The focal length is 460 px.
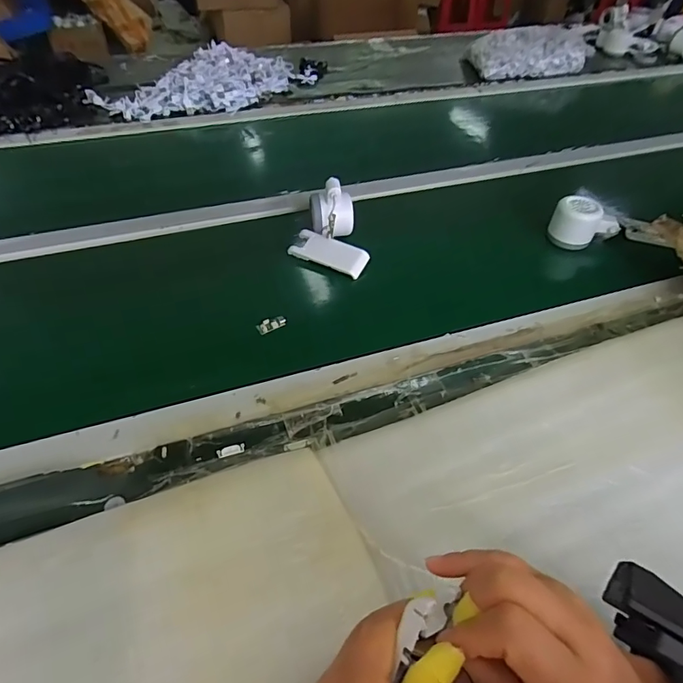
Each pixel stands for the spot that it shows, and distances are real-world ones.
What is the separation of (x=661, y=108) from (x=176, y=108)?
52.91 inches

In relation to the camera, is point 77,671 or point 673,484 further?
point 673,484

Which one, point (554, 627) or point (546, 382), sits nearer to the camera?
point (554, 627)

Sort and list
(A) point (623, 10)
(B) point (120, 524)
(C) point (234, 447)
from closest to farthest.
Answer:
1. (B) point (120, 524)
2. (C) point (234, 447)
3. (A) point (623, 10)

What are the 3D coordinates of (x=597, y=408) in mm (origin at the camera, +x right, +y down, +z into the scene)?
(236, 62, 422)

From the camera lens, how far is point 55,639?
0.305 metres

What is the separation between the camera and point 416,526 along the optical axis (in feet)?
1.205

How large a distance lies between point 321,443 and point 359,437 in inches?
1.38

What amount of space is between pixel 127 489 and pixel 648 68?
1.542m

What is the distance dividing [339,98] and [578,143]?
0.823 m

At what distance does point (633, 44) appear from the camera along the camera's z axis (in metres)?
1.191

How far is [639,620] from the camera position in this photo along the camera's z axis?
278mm

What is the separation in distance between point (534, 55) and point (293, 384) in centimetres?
103.3

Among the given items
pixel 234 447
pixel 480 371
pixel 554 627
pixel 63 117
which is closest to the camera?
pixel 554 627

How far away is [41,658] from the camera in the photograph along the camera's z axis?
0.298 metres

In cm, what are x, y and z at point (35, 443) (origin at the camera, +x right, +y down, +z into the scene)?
(-26.7, 8.9, 40.1)

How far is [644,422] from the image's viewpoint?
0.413 m

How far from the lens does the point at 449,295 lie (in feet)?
2.399

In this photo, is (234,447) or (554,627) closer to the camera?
(554,627)

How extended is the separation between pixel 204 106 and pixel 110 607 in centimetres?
87.2

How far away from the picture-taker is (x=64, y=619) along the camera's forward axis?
1.026ft

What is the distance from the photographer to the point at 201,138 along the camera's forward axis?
36.15 inches

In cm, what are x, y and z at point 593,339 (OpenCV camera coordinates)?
(27.5, -0.2, 50.1)
